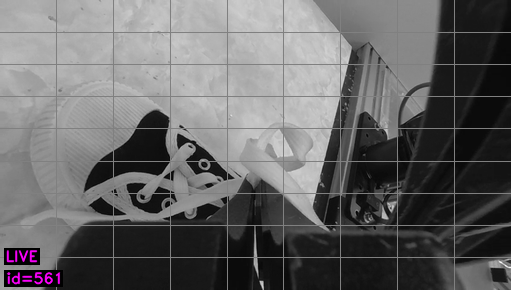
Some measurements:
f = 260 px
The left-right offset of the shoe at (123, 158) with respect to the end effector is 8 cm to the left.
